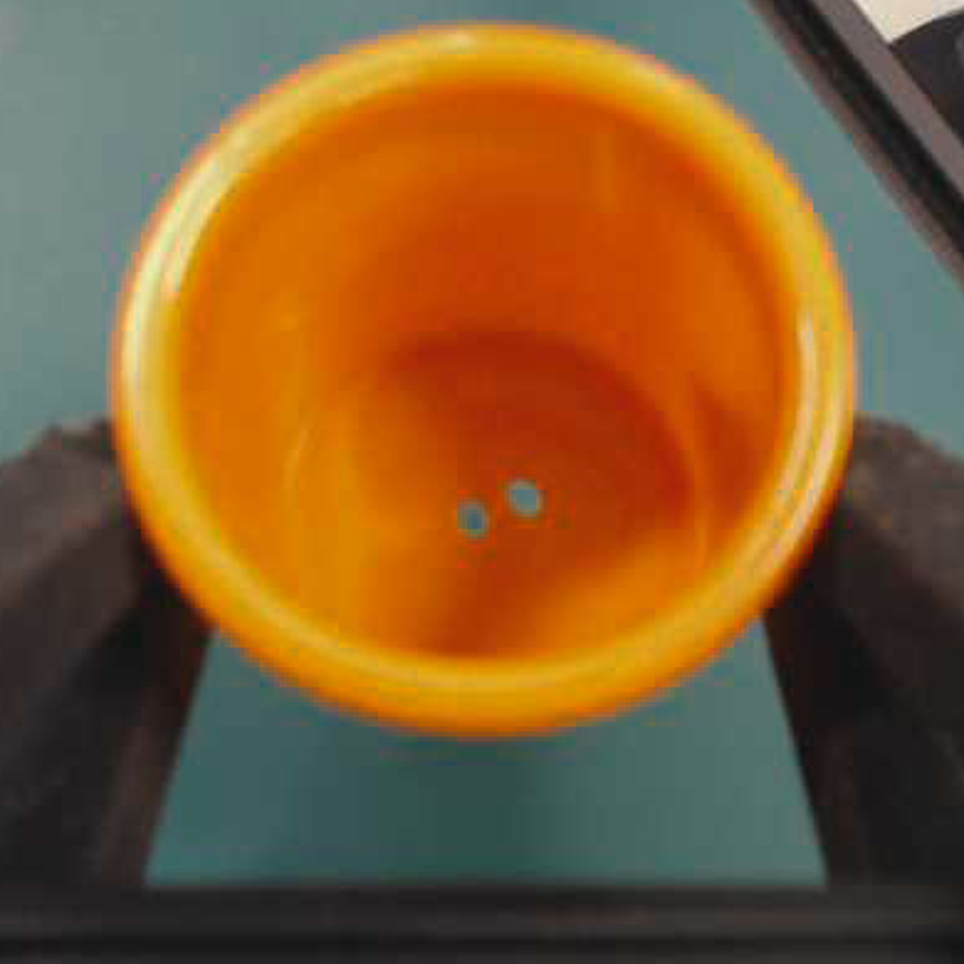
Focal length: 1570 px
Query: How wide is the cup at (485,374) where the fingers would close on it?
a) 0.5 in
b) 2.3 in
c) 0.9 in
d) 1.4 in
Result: b) 2.3 in
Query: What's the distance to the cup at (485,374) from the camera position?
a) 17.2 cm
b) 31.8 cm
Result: a) 17.2 cm
